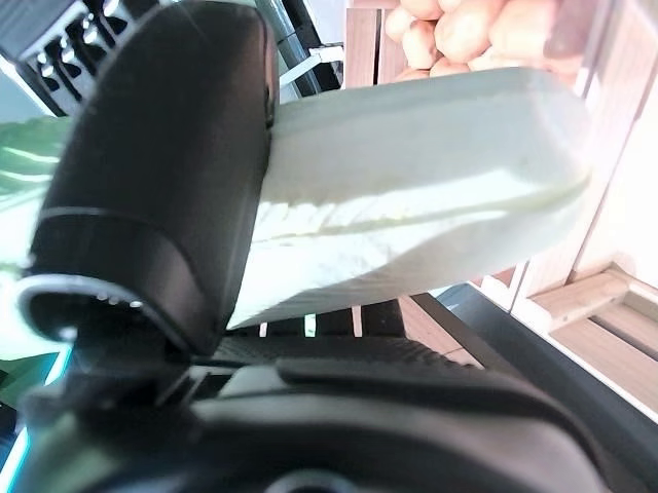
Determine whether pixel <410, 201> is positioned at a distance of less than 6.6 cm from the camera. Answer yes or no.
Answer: No.
